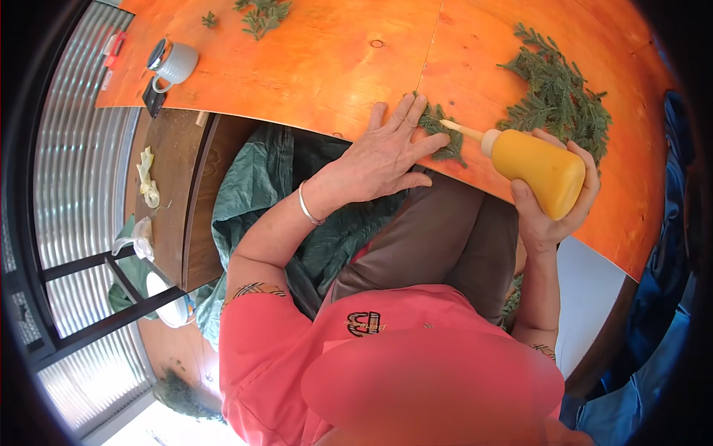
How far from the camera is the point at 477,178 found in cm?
28.1

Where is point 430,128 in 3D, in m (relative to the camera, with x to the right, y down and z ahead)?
(0.102, -0.119, 0.277)

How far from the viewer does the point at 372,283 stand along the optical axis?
41.3cm

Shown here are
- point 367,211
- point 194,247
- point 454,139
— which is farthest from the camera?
point 367,211

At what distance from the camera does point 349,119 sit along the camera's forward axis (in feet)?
1.00

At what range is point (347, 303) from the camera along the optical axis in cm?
27.8

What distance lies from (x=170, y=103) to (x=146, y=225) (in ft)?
1.09

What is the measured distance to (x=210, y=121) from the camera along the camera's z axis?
388 millimetres

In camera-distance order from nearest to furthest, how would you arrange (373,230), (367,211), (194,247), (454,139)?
(454,139), (194,247), (373,230), (367,211)

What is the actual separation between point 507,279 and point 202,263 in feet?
2.31

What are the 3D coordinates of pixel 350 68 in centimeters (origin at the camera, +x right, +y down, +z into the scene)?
(-0.4, -22.8, 29.5)

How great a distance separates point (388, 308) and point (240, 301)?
0.18 m

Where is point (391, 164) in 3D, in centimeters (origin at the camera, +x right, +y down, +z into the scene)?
(4.5, -6.3, 26.2)

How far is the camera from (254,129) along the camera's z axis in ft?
1.57

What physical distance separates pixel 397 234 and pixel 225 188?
0.37 metres

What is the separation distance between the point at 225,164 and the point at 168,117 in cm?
23.9

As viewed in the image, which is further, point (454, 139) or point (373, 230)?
point (373, 230)

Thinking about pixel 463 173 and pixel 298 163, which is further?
pixel 298 163

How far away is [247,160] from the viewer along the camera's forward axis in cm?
46.1

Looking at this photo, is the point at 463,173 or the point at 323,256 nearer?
the point at 463,173

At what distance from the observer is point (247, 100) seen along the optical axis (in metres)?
0.33

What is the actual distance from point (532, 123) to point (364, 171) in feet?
0.83

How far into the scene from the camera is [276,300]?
25.2 centimetres
